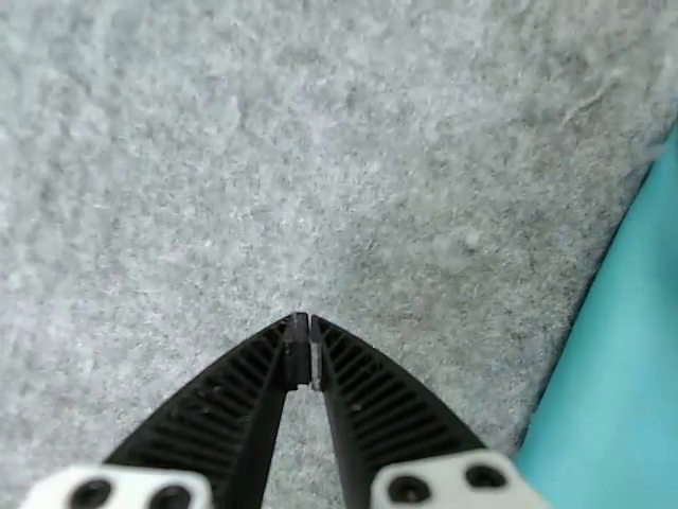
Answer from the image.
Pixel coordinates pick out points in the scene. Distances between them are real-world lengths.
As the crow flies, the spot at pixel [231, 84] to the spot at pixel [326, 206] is 42 millimeters.
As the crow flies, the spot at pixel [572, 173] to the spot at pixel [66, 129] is 143 millimeters.
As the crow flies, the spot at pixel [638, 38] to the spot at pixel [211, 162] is 123 millimeters.
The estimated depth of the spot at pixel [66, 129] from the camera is 132 millimeters.
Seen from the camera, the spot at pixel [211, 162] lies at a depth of 135 millimeters.
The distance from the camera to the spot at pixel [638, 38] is 132 millimeters.
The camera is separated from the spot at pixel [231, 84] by 131 millimeters.
